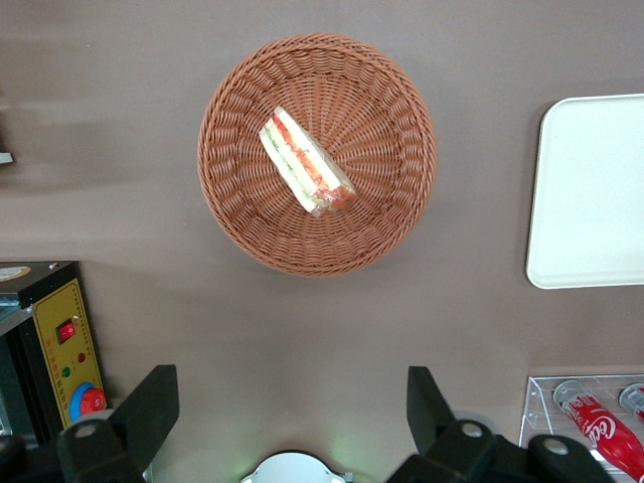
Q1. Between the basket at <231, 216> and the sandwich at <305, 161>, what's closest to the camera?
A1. That's the sandwich.

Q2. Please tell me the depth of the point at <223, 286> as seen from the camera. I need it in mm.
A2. It's about 588 mm away.

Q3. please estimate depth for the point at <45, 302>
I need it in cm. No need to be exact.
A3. Looks like 51 cm.

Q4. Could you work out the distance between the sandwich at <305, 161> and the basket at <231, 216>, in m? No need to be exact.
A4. About 0.14 m.

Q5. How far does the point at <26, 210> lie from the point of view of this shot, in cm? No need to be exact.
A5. About 56 cm.

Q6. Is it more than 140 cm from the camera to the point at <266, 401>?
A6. no

